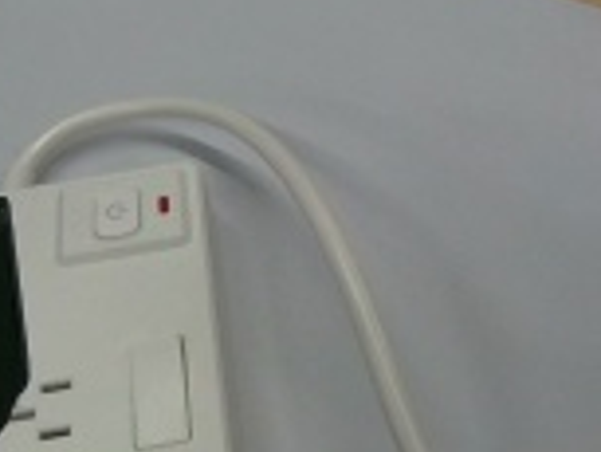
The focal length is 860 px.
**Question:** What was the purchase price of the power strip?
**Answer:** The photo cannot show its price.

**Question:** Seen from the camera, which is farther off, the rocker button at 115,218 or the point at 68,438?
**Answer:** rocker button at 115,218

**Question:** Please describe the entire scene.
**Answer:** A white power strip with a power button, a small red indicator and socket slots occupies the lower left of the view. A thick white cable arches from its top and runs down towards the bottom edge across a plain greyish surface. A dark object intrudes at the left edge, partly covering the strip.

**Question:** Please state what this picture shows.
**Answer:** The picture shows part of a white power strip with its cable curving across a plain, pale grey surface.

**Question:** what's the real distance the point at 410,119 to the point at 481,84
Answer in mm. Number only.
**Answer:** 32

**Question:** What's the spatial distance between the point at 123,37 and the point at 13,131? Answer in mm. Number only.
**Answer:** 60

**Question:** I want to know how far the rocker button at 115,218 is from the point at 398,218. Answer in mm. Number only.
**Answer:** 89

